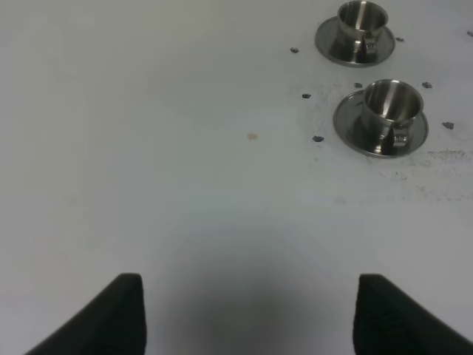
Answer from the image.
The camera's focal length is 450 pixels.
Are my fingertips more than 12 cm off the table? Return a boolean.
True
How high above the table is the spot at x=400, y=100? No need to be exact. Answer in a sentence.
The spot at x=400, y=100 is 3 cm above the table.
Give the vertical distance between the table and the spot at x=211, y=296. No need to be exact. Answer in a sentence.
The spot at x=211, y=296 is 0 cm above the table.
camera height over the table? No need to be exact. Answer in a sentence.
The camera is 36 cm above the table.
